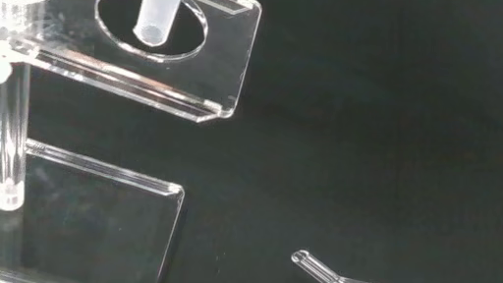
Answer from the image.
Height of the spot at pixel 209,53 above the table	18.7 cm
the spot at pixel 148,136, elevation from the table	0.0 cm
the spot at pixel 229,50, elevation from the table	18.7 cm
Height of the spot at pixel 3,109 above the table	10.1 cm
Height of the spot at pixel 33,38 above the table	18.3 cm
